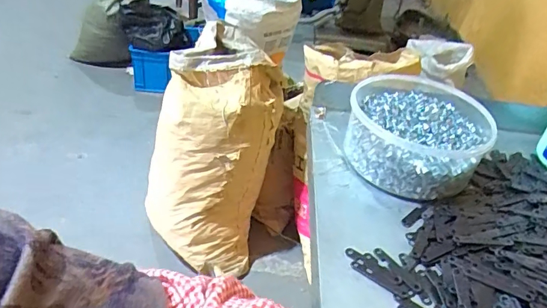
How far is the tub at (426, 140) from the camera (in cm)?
51.8
